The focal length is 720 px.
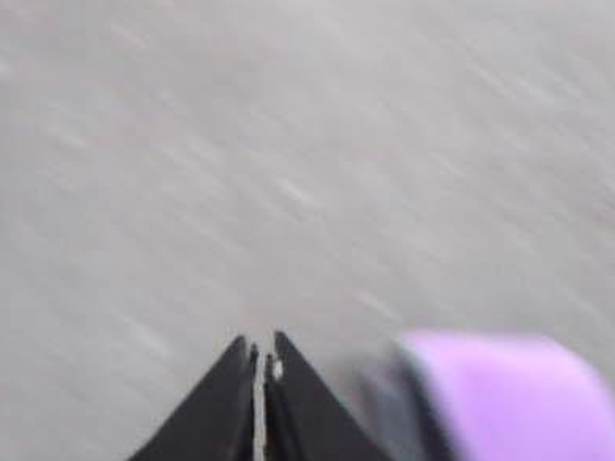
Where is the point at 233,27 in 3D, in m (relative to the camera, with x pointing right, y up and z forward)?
(-0.059, 0.164, 0.569)

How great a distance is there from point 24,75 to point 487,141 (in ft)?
1.087

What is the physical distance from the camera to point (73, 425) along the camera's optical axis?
300 mm

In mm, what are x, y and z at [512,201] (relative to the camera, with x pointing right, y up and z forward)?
(138, 20, 496)

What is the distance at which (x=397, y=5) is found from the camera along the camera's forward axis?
0.670 metres

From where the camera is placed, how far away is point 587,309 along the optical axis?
0.437 m

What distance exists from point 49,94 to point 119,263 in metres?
0.149

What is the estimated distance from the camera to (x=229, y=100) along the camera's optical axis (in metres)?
0.495

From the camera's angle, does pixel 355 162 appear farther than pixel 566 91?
No

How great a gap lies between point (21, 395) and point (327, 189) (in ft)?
0.734

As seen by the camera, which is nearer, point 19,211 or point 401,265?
point 19,211

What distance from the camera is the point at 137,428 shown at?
1.004 ft

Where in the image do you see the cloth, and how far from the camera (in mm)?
[538,449], 344 mm

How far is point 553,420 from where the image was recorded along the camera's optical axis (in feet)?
1.167

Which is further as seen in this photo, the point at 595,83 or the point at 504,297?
the point at 595,83

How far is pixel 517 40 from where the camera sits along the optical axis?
0.682 meters

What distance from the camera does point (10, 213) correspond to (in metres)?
0.371

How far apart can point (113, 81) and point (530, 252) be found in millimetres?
293
